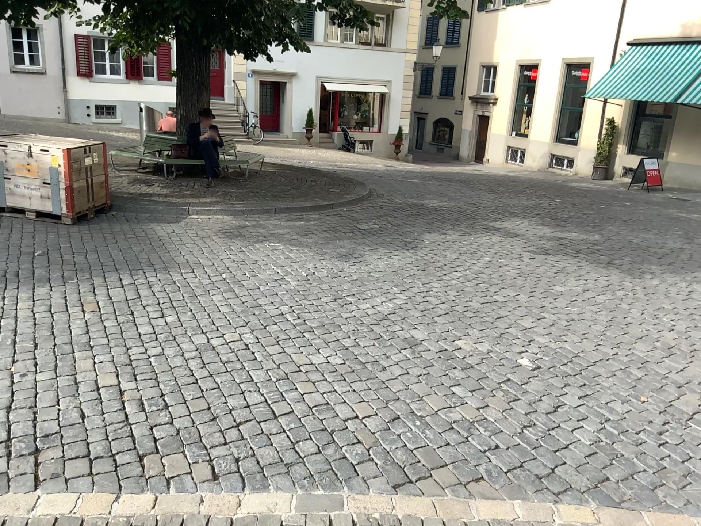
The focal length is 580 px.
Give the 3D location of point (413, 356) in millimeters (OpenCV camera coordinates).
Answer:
(540, 729, 4582)

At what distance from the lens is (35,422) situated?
3408mm

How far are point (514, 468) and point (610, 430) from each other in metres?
0.86

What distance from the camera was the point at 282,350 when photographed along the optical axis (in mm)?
4527

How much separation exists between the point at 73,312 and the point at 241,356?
1604 millimetres

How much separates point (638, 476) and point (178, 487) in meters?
2.57

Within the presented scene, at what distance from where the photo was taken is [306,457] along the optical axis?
3.30 metres

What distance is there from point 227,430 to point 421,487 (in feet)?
3.91

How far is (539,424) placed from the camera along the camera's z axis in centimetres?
378

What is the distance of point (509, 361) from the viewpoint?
180 inches

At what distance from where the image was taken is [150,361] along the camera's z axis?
4.21 metres

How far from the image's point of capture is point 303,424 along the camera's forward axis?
360 centimetres

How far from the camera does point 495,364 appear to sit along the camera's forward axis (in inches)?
178

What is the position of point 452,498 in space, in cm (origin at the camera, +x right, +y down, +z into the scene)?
(56, 123, 306)

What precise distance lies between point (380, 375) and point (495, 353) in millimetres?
1058

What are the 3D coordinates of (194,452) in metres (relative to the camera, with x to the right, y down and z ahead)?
(-0.84, 1.06, 3.28)

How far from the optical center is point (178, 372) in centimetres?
409
